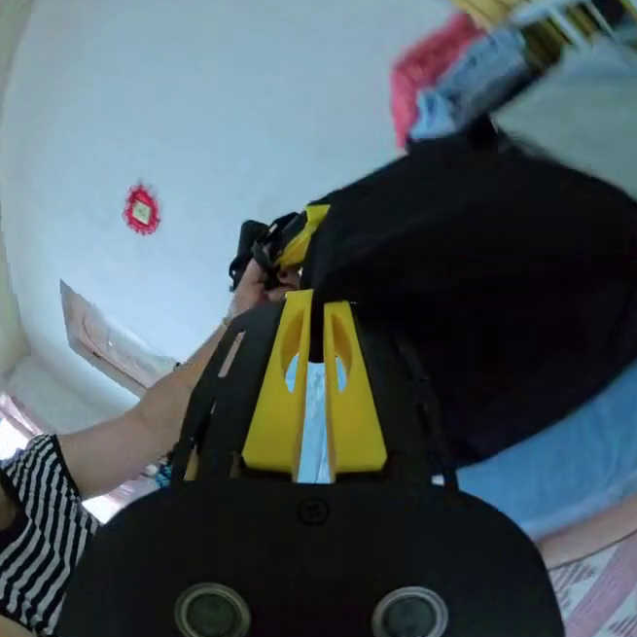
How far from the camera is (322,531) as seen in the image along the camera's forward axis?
0.043 m

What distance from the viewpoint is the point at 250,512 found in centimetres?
4.6

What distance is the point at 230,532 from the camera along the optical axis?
4.2 cm

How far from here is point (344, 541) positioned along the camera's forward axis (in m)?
0.042

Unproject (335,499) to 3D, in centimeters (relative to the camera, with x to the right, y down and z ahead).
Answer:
(0.3, 3.7, 4.9)

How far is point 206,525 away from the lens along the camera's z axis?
0.042m

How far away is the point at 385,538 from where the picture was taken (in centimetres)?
4.2

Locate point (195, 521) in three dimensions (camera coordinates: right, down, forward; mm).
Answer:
(-24, 41, 43)

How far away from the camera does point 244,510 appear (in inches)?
1.81

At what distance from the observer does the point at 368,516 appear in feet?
0.149

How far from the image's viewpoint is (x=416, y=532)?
4.2cm
